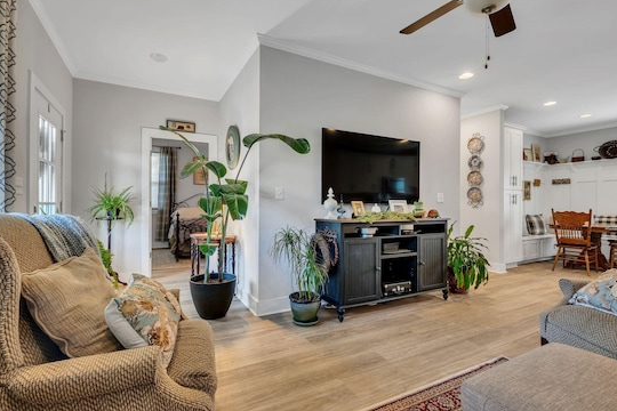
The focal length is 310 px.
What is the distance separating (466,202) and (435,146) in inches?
74.5

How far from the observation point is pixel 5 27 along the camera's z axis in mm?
1701

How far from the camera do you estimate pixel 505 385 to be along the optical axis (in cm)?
119

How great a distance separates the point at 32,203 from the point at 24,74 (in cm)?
102

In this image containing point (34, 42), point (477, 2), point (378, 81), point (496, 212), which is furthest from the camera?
point (496, 212)

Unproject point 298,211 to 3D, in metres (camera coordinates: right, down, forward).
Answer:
(-0.11, 0.06, 3.26)

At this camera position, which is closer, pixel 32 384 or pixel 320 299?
pixel 32 384

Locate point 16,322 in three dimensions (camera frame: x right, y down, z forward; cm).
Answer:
(-91, 36, 96)

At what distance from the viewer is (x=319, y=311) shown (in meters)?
3.23

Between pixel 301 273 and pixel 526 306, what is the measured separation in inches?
98.0

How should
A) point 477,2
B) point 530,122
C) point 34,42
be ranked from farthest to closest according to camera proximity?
point 530,122 > point 34,42 > point 477,2

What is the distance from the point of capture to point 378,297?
125 inches

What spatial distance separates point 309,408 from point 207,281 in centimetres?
162

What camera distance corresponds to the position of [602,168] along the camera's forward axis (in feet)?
20.5

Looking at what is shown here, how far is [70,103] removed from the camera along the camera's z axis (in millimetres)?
3671

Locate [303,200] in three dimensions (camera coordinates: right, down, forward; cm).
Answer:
(-6, -6, 328)

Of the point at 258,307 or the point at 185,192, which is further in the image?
the point at 185,192

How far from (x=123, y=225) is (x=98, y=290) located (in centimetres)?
314

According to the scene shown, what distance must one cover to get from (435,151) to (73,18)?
4.20m

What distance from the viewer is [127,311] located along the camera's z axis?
47.8 inches

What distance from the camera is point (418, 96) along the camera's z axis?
13.5 feet

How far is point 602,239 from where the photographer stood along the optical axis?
586 cm

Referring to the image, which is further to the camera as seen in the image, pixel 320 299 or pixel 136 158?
pixel 136 158
